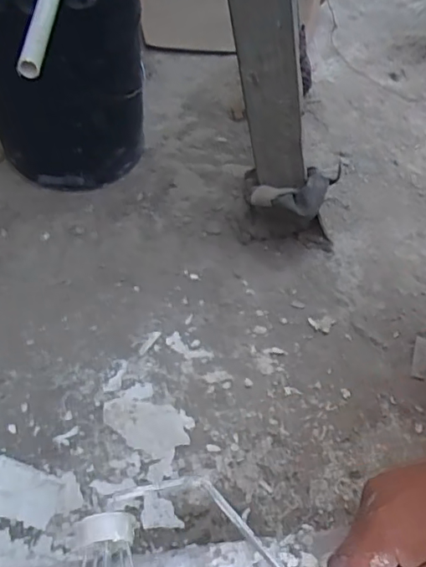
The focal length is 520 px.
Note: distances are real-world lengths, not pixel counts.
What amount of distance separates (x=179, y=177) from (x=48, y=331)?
374 mm

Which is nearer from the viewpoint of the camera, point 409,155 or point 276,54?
point 276,54

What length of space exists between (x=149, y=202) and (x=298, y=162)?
0.979ft

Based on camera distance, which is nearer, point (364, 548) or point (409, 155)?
point (364, 548)

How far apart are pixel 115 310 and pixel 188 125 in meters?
0.450

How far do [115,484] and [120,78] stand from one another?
597mm

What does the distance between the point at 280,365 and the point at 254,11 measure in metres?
0.469

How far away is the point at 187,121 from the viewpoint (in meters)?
1.071

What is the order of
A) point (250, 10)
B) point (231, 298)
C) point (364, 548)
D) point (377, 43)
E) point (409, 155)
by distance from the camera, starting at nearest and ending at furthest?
point (364, 548)
point (250, 10)
point (231, 298)
point (409, 155)
point (377, 43)

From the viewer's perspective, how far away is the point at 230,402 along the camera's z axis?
73.5 centimetres

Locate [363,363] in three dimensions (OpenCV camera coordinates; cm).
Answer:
(22.5, 12.0, 78.1)

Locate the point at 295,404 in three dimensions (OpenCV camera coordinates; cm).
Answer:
(11.6, 17.1, 73.3)

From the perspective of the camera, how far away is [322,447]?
699 mm

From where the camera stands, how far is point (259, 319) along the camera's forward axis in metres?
0.818

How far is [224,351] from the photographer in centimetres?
78.5

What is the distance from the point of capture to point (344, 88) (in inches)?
45.26

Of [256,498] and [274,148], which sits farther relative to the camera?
[274,148]

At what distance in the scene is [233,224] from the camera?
0.903m

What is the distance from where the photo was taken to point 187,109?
1088mm

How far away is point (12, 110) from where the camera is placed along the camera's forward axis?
2.555 ft

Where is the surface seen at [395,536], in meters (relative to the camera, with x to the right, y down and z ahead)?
(0.099, 0.137, 0.281)

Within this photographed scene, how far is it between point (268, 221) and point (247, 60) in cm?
27.5

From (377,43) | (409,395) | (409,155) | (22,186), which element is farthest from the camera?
(377,43)
